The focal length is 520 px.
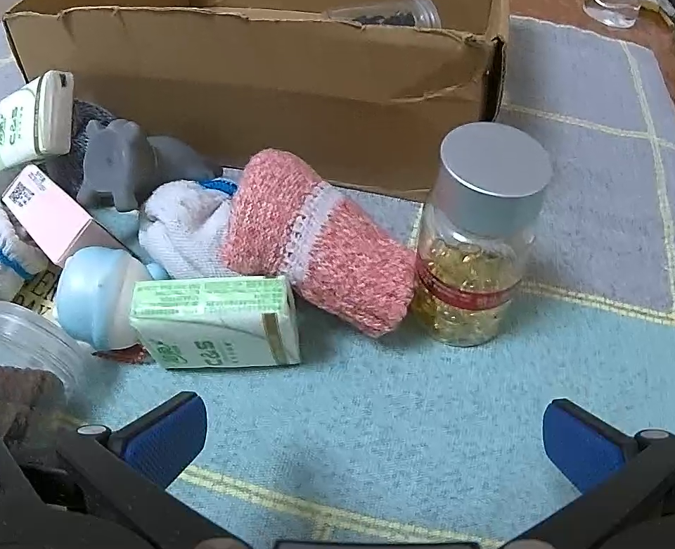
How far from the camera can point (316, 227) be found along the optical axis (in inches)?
8.01

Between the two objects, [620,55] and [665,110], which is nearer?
[665,110]

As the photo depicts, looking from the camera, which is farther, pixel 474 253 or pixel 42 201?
pixel 42 201

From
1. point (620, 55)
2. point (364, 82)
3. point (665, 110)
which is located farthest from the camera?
point (620, 55)

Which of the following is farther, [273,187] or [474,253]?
[273,187]

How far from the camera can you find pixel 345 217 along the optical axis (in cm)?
21.8

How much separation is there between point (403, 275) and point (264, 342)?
0.202 ft

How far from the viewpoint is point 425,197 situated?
0.920 feet

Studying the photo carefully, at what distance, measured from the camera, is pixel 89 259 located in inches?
8.35

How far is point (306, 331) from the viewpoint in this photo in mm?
238

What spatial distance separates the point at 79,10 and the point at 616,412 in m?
0.335

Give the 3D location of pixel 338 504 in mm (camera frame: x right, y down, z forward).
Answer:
(-1, 89, 190)

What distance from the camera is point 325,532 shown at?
183mm

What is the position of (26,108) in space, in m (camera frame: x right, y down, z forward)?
(-0.176, -0.092, 0.246)

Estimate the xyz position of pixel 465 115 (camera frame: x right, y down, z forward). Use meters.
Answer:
(0.058, -0.073, 0.227)

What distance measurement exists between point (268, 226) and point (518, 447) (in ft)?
0.441

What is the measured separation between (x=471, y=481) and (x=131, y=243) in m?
0.206

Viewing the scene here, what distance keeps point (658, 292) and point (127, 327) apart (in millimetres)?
263

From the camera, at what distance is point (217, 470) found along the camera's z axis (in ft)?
0.654

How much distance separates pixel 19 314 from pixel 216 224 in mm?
97

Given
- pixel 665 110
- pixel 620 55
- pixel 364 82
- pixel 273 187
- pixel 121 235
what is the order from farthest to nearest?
pixel 620 55
pixel 665 110
pixel 121 235
pixel 364 82
pixel 273 187

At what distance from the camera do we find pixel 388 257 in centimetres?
21.4

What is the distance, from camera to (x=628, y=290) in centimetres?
24.4
